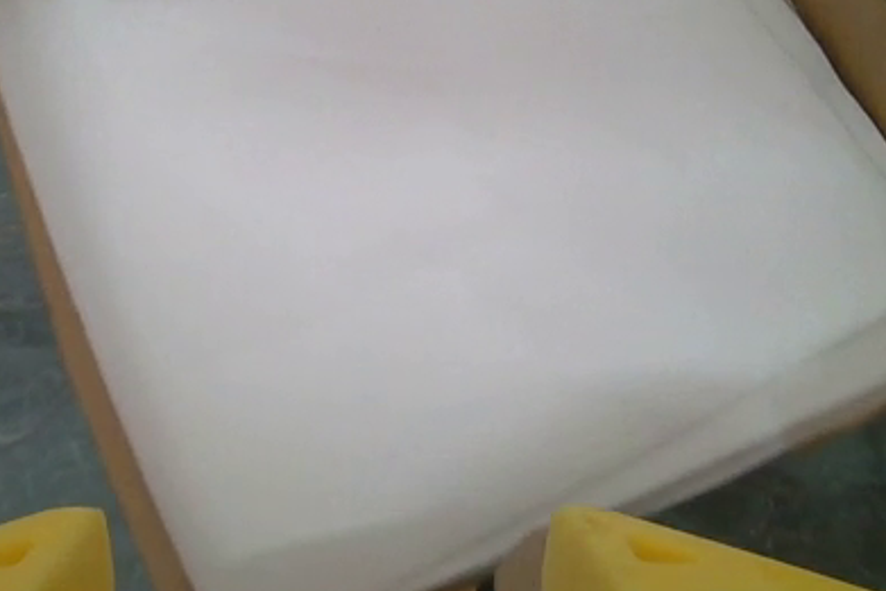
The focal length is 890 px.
Input: The distance from the gripper fingertips to the white napkin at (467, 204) is what?
Output: 14.8 centimetres
